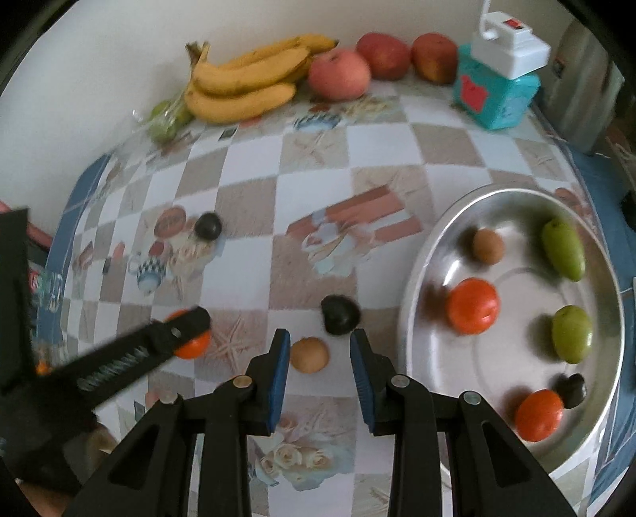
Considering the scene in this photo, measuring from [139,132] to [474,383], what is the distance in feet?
1.625

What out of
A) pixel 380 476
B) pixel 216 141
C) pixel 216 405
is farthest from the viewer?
pixel 216 141

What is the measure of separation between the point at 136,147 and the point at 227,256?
387mm

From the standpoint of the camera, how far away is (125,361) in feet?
0.206

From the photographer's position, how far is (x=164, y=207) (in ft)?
0.798

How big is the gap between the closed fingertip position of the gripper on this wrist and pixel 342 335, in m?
0.030

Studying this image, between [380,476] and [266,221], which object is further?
[266,221]

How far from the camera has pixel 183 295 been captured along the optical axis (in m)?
0.202

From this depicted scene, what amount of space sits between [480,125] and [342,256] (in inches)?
9.06

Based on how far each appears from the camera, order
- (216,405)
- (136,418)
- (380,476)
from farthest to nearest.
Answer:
(136,418) → (380,476) → (216,405)

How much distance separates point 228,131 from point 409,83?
247mm

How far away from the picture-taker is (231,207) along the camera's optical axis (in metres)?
0.217

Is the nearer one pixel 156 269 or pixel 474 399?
pixel 474 399

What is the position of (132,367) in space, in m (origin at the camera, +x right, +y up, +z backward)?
(-0.066, -0.034, -0.064)

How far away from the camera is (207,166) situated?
24.5 centimetres

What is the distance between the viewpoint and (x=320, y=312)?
17.2 cm

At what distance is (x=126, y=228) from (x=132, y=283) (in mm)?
94

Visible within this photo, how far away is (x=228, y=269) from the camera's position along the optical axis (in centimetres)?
19.9

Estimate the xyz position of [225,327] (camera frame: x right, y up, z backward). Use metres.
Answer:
(-0.073, -0.044, -0.183)

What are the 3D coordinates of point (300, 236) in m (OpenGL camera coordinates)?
(-0.013, 0.029, -0.192)

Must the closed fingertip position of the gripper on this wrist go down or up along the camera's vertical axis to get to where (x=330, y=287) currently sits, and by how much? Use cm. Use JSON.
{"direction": "up", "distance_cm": 2.7}

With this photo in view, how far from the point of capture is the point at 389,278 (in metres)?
0.169

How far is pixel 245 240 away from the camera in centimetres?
20.3

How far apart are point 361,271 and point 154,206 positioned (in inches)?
10.31

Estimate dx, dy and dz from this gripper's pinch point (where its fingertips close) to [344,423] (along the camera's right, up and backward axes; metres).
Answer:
(0.018, -0.067, -0.015)

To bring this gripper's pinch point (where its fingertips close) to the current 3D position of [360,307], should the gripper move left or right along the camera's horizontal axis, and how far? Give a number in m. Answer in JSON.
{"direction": "right", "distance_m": 0.029}

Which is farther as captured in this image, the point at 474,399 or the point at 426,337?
the point at 426,337
